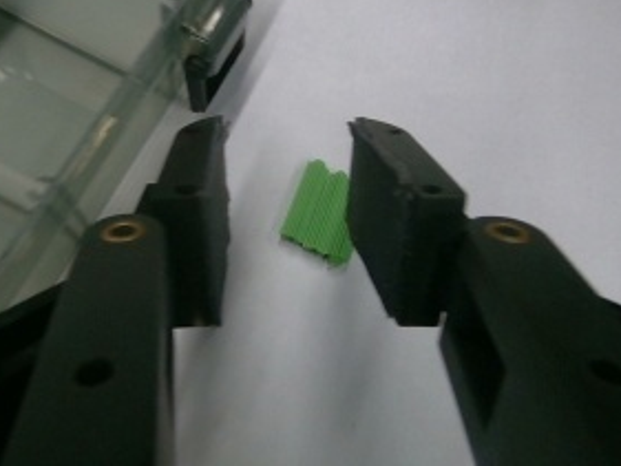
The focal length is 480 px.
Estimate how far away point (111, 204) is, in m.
0.131
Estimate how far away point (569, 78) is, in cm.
16.9
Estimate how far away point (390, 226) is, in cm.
8.4
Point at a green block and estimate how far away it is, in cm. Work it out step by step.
Pixel: (319, 210)
Edges: (311, 251), (343, 171)
Size in pixels = √((343 - 311)² + (251 - 171)²) = 86 px
True size ≈ 2.5 cm
Distance from the camera = focal length · true size / size in pixels = 480 · 2.5 / 86 = 14.0 cm
